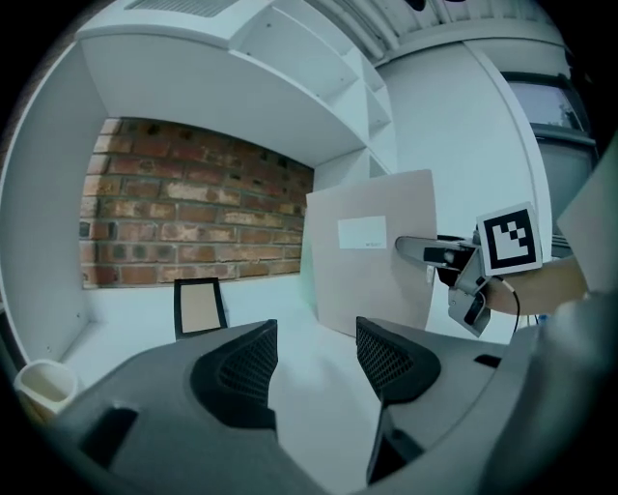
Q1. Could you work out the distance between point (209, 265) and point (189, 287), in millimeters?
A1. 113 mm

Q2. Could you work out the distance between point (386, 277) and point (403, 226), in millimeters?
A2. 91 mm

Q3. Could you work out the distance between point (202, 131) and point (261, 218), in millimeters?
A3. 344 mm

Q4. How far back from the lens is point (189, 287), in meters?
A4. 0.28 m

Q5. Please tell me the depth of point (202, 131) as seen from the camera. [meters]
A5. 0.31 m

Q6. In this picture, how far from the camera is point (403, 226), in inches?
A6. 8 in

